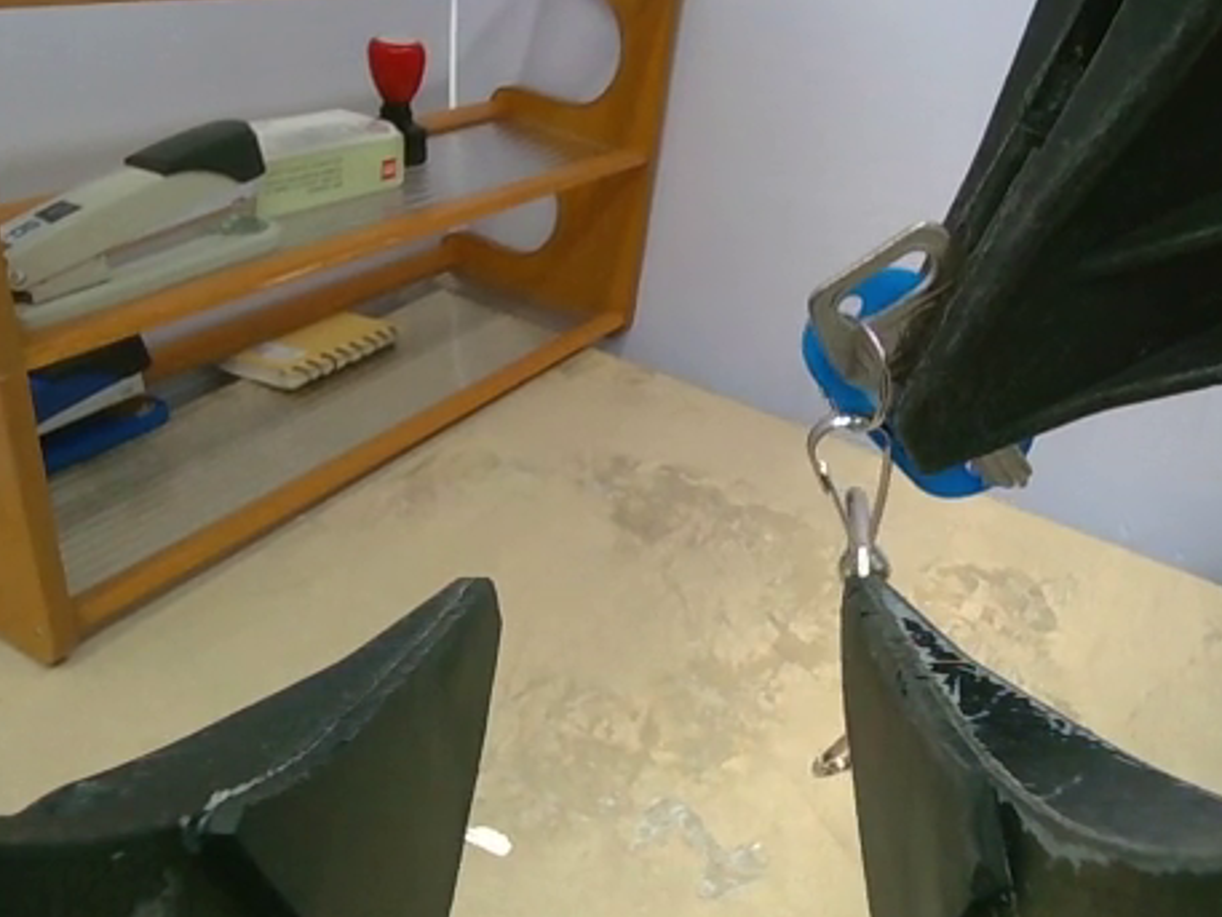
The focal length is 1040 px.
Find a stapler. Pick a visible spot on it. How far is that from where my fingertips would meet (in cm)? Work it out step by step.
Where the fingertips would meet: at (667, 601), depth: about 14.8 cm
Stapler: at (167, 217), depth: about 47.5 cm
Ahead = object depth - fingertip depth = 47.5 - 14.8 = 32.7 cm
Right of the fingertips: about -24.9 cm
Down from the fingertips: about -12.1 cm
Straight-line distance = sqrt(ahead^2 + right^2 + down^2) = sqrt(32.7^2 + (-24.9)^2 + (-12.1)^2) = 42.8 cm
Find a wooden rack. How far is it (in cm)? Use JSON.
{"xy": [44, 557], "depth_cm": 43.6}
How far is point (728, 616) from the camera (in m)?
0.564
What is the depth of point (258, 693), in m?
0.474
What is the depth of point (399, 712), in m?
0.098
